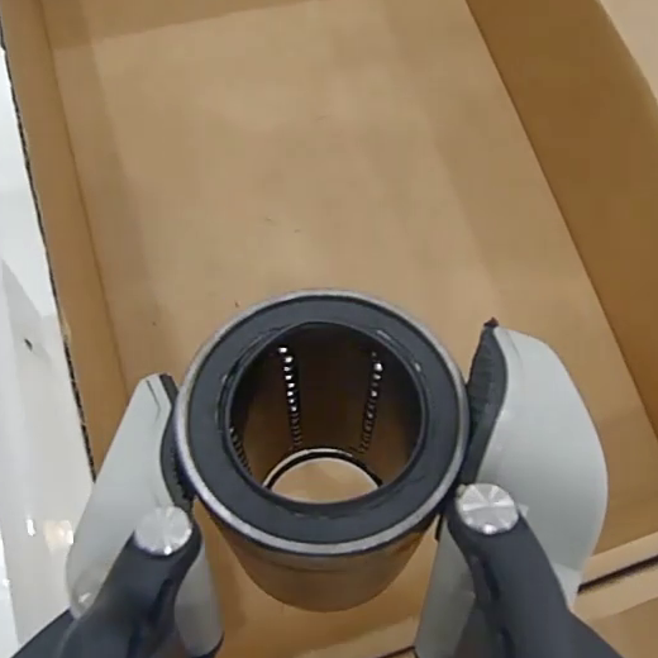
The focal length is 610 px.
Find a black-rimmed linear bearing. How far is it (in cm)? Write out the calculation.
Pixel: (315, 561)
Edge pixels: (216, 522), (446, 355)
Size in pixels = √((446 - 216)² + (522 - 355)²) = 284 px
Real size ≈ 5.0 cm
Distance = focal length · real size / size in pixels = 610 · 5.0 / 284 = 10.7 cm
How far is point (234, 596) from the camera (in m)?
0.215
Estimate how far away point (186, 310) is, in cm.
24.4
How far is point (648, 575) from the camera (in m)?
0.168
